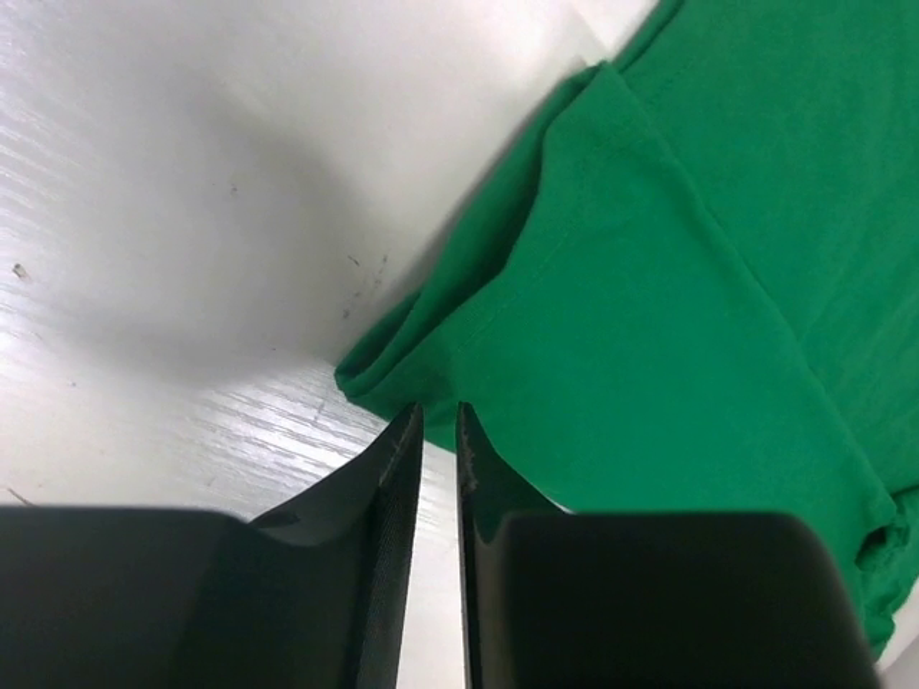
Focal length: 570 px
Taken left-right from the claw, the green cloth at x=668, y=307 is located eight centimetres right.
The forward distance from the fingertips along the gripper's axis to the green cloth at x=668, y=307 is six centimetres.
